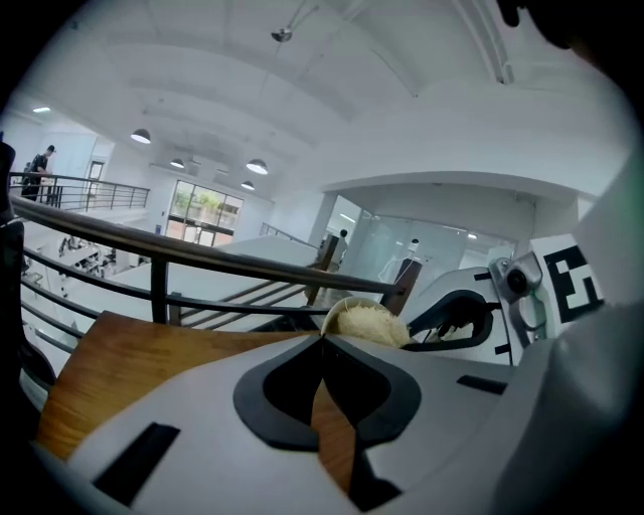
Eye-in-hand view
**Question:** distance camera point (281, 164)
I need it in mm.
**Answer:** roughly 4716 mm

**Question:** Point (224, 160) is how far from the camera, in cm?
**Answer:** roughly 471.9 cm

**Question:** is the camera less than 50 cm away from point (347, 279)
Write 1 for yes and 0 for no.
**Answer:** 0

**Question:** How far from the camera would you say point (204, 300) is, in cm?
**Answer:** roughly 53.3 cm

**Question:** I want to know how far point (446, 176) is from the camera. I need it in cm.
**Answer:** roughly 111.6 cm

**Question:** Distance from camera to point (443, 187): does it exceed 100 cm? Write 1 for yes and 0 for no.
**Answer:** 1

